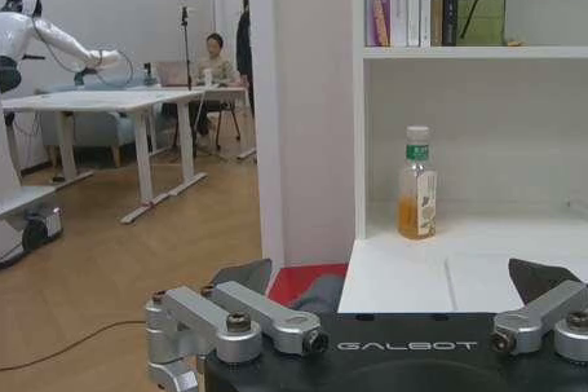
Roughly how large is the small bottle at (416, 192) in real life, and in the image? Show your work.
Physical span ≈ 20.3 cm
Endpoints: (415, 238), (419, 126)
Span in the image = √((419 − 415)² + (238 − 126)²) = 112 px
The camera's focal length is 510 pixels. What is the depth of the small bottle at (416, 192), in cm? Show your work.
Depth = focal length × physical span ÷ span in the image = 510 × 20.3 ÷ 112 = 92.4 cm
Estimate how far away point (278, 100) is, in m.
1.133
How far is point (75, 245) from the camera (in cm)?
282.7
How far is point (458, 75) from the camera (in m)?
1.088
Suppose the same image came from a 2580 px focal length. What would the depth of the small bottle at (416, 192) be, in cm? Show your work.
Depth = focal length × physical span ÷ span in the image = 2580 × 20.3 ÷ 112 = 467.6 cm
